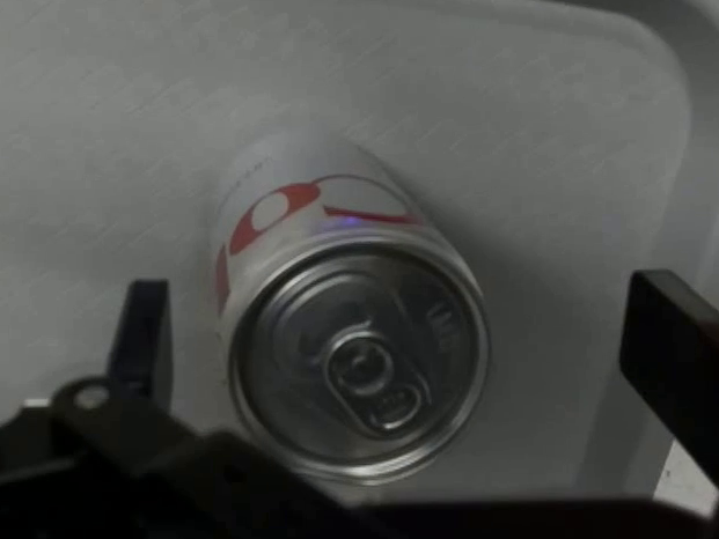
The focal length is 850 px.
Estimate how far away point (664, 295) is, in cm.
14.6
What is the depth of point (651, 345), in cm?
15.0
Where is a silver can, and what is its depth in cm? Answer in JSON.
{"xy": [347, 288], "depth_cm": 16.5}
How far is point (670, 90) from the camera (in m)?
0.263
